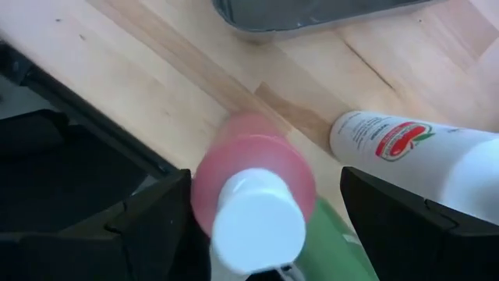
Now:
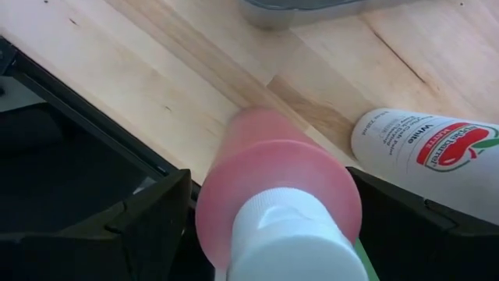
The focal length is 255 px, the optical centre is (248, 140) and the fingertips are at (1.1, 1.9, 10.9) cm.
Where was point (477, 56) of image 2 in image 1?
[436, 65]
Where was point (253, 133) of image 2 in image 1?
[237, 131]
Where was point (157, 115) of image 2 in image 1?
[158, 119]
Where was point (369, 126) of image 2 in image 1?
[344, 126]
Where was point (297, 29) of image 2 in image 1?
[280, 43]
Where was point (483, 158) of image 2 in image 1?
[417, 148]
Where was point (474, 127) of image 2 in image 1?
[417, 125]
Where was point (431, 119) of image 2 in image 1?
[389, 119]
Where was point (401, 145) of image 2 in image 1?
[365, 141]
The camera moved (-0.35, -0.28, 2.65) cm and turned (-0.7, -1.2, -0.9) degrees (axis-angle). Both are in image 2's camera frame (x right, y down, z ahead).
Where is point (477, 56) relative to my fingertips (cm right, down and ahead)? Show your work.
Same point in image 1: (436, 65)
Lens distortion: small
With the camera's turn undone = (436, 65) rotated by (0.7, 1.2, 0.9) degrees = (446, 63)
Parallax in x = 446 - 477 = -31 px
Pixels from centre = 446 - 248 = 198 px
Depth = (focal length * move right - pixels from centre * move ahead) / parallax = (255 * (-0.35) - 198 * 2.65) / (-31) = (-89.25 - 524.7) / (-31) = -613.95 / (-31) = 19.8 cm
Right of the camera ~ 18.0 cm
Down from the camera ~ -6.6 cm
Offset = (right, down, depth) - fingertips = (18.0, -6.6, 19.8) - (1.1, 1.9, 10.9) = (16.9, -8.5, 8.9) cm
Between the fingers? no
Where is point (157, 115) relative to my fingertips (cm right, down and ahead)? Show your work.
Same point in image 1: (158, 119)
Lens distortion: small
With the camera's turn undone = (158, 119) rotated by (0.7, 1.2, 0.9) degrees = (164, 115)
Parallax in x = 164 - 157 = 7 px, too small to triangulate
Estimated depth ~ 20.2 cm
Right of the camera = (x - centre x) * depth / focal length = (157 - 248) * 20.2 / 255 = -7.2 cm
Down from the camera = (y - centre y) * depth / focal length = (115 - 140) * 20.2 / 255 = -2.0 cm
Offset = (right, down, depth) - fingertips = (-7.2, -2.0, 20.2) - (1.1, 1.9, 10.9) = (-8.3, -3.9, 9.3) cm
Between the fingers? no
